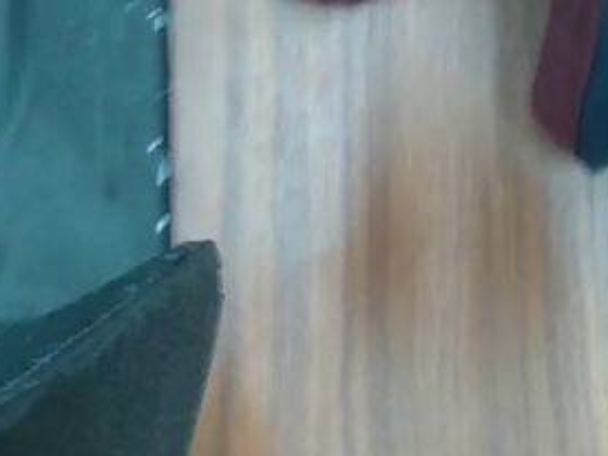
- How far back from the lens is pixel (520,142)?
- 247 millimeters
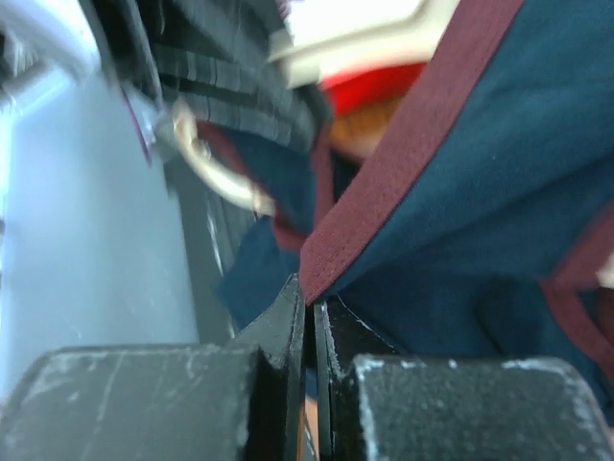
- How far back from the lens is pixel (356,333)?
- 87 millimeters
